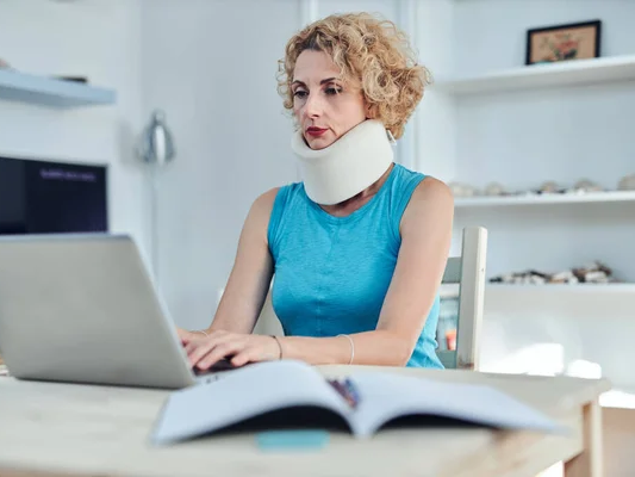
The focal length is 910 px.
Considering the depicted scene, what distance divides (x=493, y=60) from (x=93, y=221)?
176 centimetres

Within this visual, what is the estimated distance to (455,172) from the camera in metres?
3.58

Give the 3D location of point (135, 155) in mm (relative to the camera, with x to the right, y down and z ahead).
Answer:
(-811, -368, 4066)

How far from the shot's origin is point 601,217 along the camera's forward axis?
324cm

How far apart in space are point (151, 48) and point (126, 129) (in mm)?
394

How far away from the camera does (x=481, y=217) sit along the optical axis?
11.4 ft

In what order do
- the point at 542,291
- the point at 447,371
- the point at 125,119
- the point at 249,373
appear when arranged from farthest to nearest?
the point at 125,119, the point at 542,291, the point at 447,371, the point at 249,373

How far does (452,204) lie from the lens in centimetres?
165

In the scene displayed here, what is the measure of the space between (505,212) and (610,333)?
1.90ft

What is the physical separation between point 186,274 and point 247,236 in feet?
7.24

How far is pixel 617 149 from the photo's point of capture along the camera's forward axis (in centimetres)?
324

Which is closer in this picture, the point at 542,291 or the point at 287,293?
the point at 287,293

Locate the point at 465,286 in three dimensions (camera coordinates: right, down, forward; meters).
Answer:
(0.26, 0.08, 1.60)

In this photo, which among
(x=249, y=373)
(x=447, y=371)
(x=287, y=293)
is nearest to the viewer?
(x=249, y=373)

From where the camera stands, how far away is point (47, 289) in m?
1.00

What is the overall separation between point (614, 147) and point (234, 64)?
160 cm

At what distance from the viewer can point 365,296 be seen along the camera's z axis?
165 centimetres

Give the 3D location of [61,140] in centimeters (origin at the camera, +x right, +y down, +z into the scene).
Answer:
(-104, -40, 372)

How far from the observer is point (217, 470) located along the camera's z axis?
619mm

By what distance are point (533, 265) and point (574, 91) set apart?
0.65 m

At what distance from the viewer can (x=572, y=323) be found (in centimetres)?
332

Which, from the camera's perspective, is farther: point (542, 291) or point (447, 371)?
point (542, 291)

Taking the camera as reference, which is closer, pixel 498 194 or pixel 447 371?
pixel 447 371
